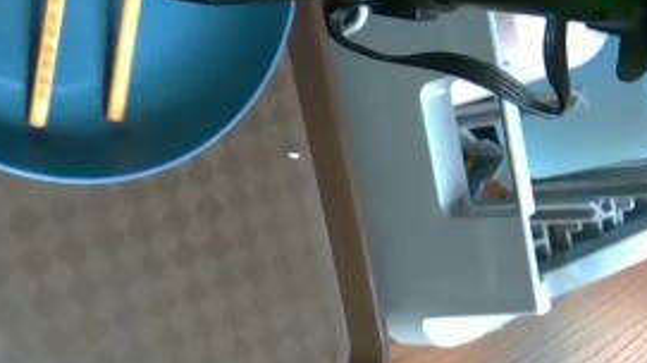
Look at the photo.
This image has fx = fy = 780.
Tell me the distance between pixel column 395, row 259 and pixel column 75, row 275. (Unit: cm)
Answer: 16.6 centimetres.
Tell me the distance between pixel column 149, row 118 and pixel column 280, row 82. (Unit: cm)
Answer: 8.6 centimetres.
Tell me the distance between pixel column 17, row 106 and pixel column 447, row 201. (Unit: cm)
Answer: 20.0 centimetres.
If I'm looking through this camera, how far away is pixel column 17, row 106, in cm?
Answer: 30.7 centimetres.
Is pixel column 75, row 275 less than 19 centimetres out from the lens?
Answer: No.
